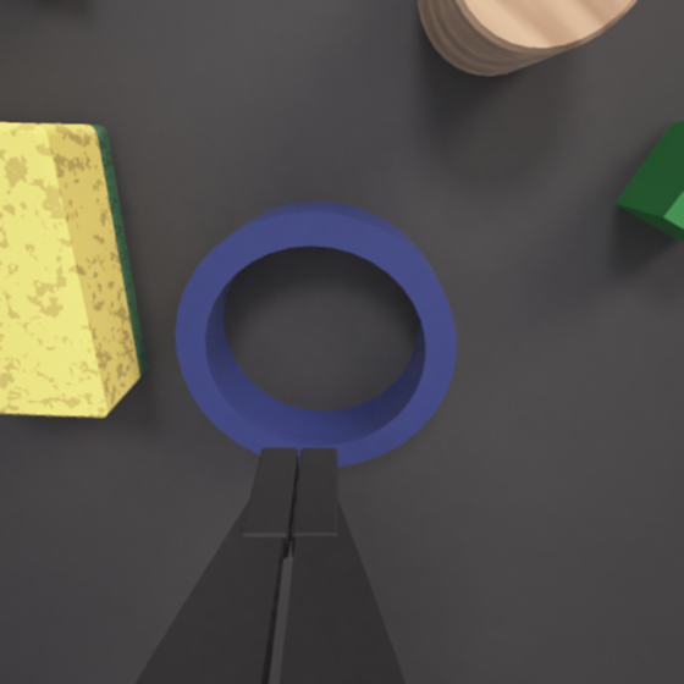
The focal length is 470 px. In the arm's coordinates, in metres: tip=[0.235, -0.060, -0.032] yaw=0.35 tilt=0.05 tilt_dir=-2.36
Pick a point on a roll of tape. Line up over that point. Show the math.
Roll of tape: pixel (281, 419)
Where the gripper would land: (319, 353)
Offset right in the picture ≈ -0.015 m
Offset up in the picture ≈ -0.024 m
Picture right, in the arm's axes = (cos(yaw), sin(yaw)) = (cos(0.35), sin(0.35)) = (0.939, 0.343)
Picture up, in the arm's axes = (-sin(yaw), cos(yaw)) = (-0.343, 0.939)
Move = offset right × picture right + offset up × picture up = -0.015 × (0.939, 0.343) + (-0.024) × (-0.343, 0.939) = (-0.006, -0.028) m
Target = tip + move = (0.235, -0.060) + (-0.006, -0.028) = (0.229, -0.088) m
Length of the move = √((-0.006)² + (-0.028)²) = 0.029 m
Lined up already (within 0.02 m)? 0.029 ≥ 0.02, so no
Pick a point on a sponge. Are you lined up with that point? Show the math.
Sponge: pixel (64, 275)
Where the gripper would land: (319, 353)
Offset right in the picture ≈ -0.073 m
Offset up in the picture ≈ 0.042 m
Picture right, in the arm's axes = (cos(yaw), sin(yaw)) = (cos(0.35), sin(0.35)) = (0.939, 0.343)
Picture up, in the arm's axes = (-sin(yaw), cos(yaw)) = (-0.343, 0.939)
Move = offset right × picture right + offset up × picture up = -0.073 × (0.939, 0.343) + 0.042 × (-0.343, 0.939) = (-0.083, 0.014) m
Target = tip + move = (0.235, -0.060) + (-0.083, 0.014) = (0.152, -0.046) m
Length of the move = √((-0.083)² + 0.014²) = 0.084 m
Lined up (within 0.02 m)? 0.084 ≥ 0.02, so no
